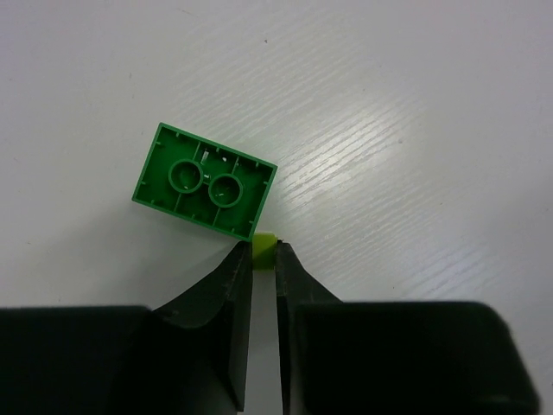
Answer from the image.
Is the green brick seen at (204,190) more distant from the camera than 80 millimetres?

Yes

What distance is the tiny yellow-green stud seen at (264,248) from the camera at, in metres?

0.146 metres

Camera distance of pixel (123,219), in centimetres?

14.4 centimetres

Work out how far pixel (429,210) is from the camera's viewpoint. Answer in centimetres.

15.6 centimetres

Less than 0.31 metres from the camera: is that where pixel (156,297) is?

Yes

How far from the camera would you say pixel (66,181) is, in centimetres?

14.2 centimetres

